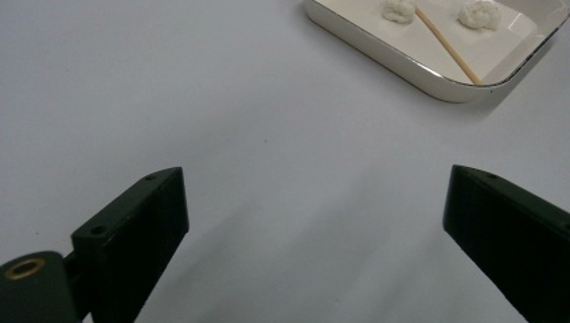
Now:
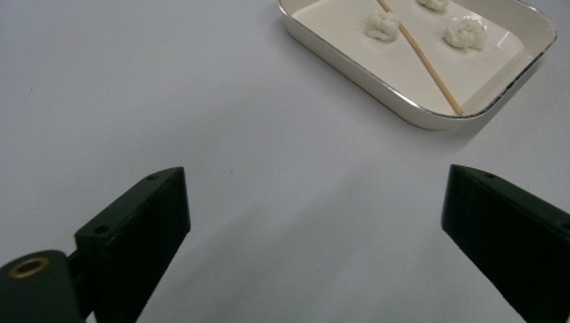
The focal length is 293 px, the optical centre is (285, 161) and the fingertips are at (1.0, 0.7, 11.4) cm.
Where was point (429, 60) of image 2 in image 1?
[446, 39]
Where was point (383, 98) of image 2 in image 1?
[406, 74]
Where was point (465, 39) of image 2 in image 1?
[481, 19]
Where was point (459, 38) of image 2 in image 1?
[474, 18]
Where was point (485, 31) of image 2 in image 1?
[499, 11]
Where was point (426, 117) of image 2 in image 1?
[450, 88]
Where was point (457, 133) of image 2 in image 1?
[477, 107]
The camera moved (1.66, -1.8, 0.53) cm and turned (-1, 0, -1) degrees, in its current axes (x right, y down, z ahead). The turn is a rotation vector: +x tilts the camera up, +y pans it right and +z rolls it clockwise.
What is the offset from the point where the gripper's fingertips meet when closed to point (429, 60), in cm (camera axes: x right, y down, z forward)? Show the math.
In image 1: (446, 39)
Lens distortion: small
Corrected for the turn = (446, 39) rotated by (1, 0, 1) degrees = (449, 36)
Shift in y = 36 − 60 = -24 px
Pixels from centre = 36 − 161 = -125 px
Depth = (focal length × move down − pixels from centre × move ahead) ÷ shift = (293 × (-1.8) − (-125) × 0.53) ÷ (-24) = (-527.4 − (-66.25)) ÷ (-24) = -461.15 ÷ (-24) = 19.2 cm
Right of the camera = (x − centre x) × depth ÷ focal length = (429 − 285) × 19.2 ÷ 293 = 9.4 cm
Down from the camera = (y − centre y) × depth ÷ focal length = (60 − 161) × 19.2 ÷ 293 = -6.6 cm
Offset = (right, down, depth) − fingertips = (9.4, -6.6, 19.2) − (1.0, 0.7, 11.4) = (8.4, -7.3, 7.8) cm
Between the fingers? no
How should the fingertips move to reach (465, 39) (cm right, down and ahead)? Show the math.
In image 1: (481, 19)
Lens distortion: small
Corrected for the turn = (481, 19) rotated by (1, 0, 1) degrees = (485, 16)
Shift in y = 16 − 39 = -23 px
Pixels from centre = 16 − 161 = -145 px
Depth = (focal length × move down − pixels from centre × move ahead) ÷ shift = (293 × (-1.8) − (-145) × 0.53) ÷ (-23) = (-527.4 − (-76.85)) ÷ (-23) = -450.55 ÷ (-23) = 19.6 cm
Right of the camera ≈ 12.2 cm
Down from the camera ≈ -8.3 cm
Offset = (right, down, depth) − fingertips = (12.2, -8.3, 19.6) − (1.0, 0.7, 11.4) = (11.2, -9.0, 8.2) cm
Between the fingers? no
